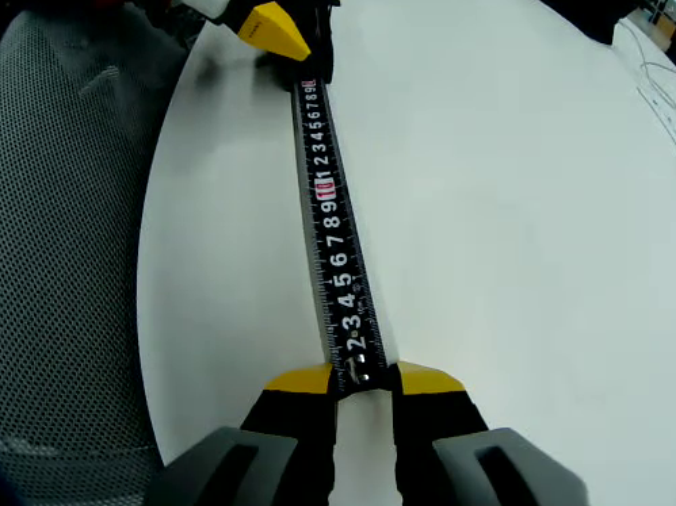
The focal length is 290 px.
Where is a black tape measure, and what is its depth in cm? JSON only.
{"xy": [340, 283], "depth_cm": 13.0}
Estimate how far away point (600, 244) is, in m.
0.145
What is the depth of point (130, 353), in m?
0.127
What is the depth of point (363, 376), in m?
0.110
